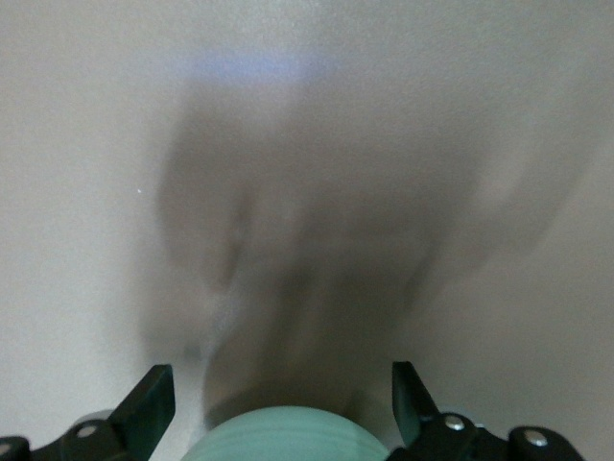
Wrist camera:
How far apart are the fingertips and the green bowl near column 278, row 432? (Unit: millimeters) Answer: Something like 26 millimeters.
